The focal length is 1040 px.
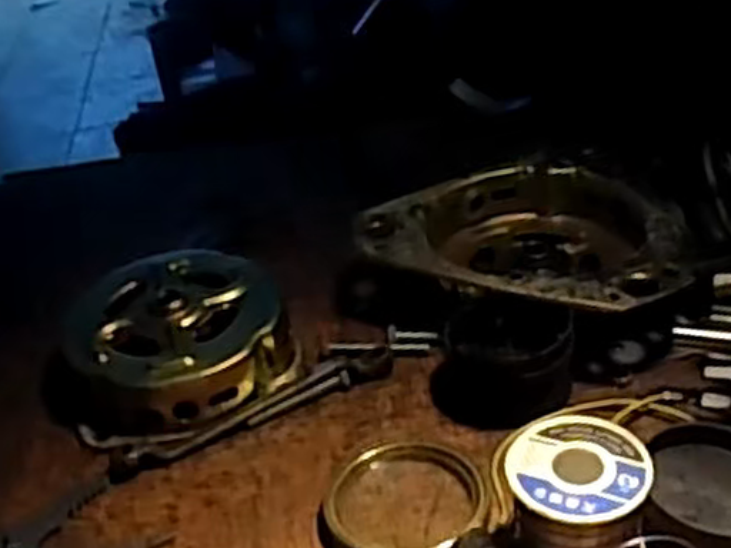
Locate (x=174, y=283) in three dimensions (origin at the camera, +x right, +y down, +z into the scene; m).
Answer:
(-0.098, 0.005, 0.535)

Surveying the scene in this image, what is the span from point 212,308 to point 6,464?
12.1 cm

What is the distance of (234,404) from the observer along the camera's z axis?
1.612 ft

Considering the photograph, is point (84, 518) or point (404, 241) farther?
point (404, 241)

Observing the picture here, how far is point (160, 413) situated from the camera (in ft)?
1.591

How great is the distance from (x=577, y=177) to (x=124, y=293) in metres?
0.253

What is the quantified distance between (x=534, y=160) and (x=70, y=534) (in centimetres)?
32.4

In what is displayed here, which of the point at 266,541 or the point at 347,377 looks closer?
the point at 266,541

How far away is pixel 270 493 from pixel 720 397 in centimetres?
19.7

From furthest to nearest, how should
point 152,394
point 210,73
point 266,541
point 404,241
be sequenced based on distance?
point 210,73 → point 404,241 → point 152,394 → point 266,541

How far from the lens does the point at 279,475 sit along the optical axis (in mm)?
462

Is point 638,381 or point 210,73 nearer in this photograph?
point 638,381

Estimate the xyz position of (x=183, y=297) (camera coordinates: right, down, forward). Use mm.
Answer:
(-91, 12, 521)

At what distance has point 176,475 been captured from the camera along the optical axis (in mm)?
469

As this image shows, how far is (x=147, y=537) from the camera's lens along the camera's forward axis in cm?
44.0

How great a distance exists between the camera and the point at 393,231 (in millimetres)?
543

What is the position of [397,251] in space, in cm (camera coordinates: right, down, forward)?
(1.6, -1.1, 52.7)

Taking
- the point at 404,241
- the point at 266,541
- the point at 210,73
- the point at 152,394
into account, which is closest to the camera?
the point at 266,541

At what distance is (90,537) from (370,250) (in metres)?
0.192

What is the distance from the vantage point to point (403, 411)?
48.8 centimetres

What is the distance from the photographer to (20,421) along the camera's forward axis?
20.25 inches

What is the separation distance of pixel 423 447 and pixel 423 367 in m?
0.064

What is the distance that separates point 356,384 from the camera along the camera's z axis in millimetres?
504
